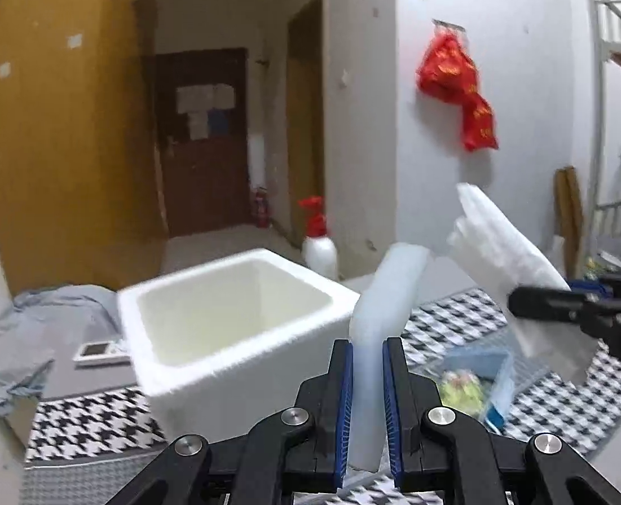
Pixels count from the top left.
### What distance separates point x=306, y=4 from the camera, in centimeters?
211.4

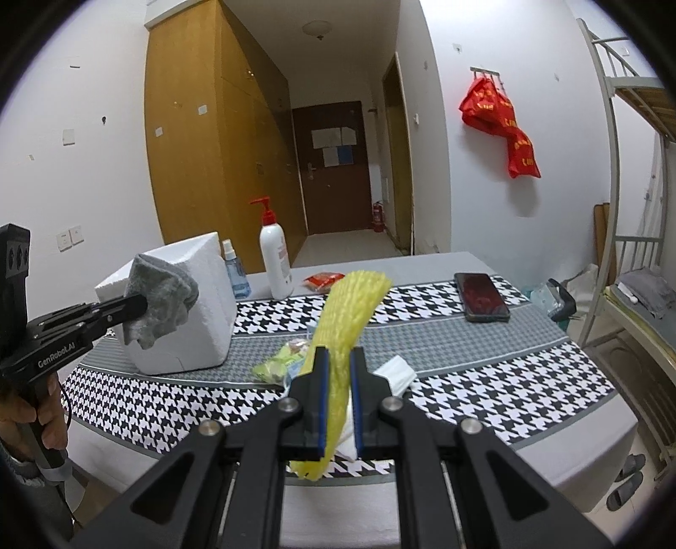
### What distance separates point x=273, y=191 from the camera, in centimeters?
235.7

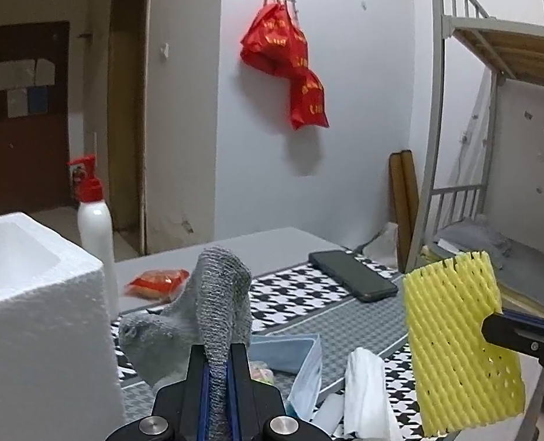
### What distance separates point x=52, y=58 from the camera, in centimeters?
294.0

